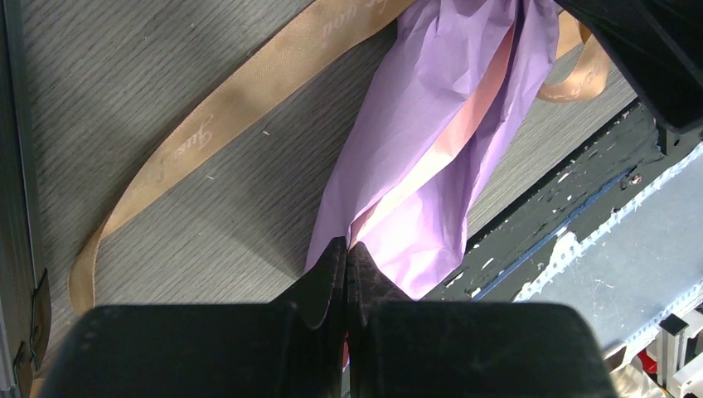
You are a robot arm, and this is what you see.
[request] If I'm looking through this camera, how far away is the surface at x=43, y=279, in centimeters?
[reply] Approximately 15.1 cm
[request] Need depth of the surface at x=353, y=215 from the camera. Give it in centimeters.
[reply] Approximately 13.3 cm
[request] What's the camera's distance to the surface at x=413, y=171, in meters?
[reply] Approximately 0.138 m
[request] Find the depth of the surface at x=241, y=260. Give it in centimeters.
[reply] Approximately 20.7 cm
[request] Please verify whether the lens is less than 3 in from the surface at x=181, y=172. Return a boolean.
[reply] False
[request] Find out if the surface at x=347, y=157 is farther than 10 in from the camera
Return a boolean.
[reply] False
